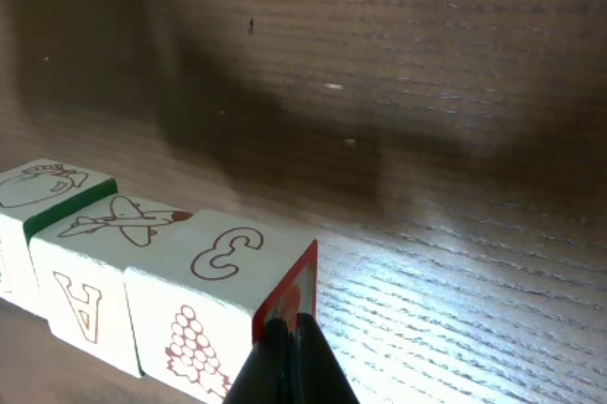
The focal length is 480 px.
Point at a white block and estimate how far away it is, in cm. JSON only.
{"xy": [101, 237], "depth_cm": 10.8}
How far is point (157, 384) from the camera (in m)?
0.196
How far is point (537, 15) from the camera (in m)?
0.119
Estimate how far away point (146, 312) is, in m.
0.097
